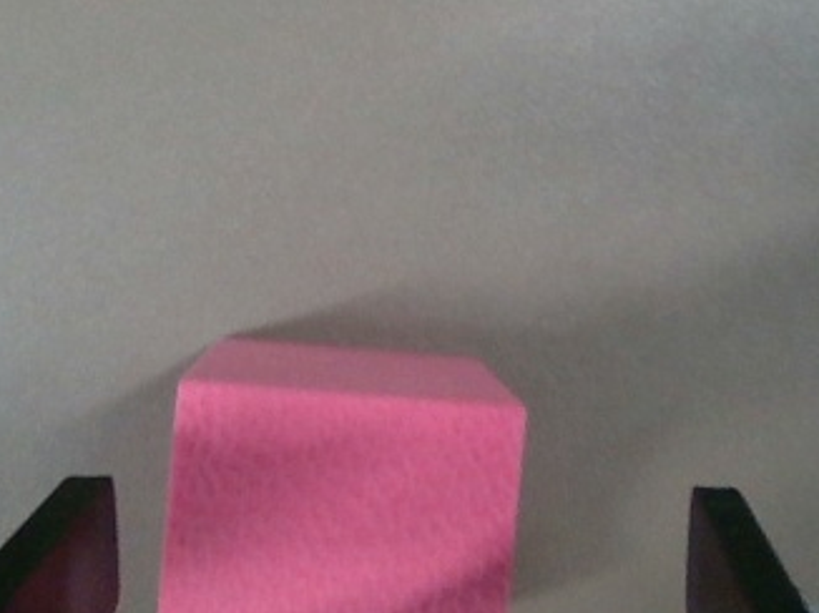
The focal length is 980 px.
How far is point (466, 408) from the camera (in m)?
0.16
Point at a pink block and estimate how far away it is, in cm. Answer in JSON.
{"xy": [342, 496], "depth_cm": 15.9}
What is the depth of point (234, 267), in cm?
21.6
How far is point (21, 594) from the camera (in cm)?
11.8
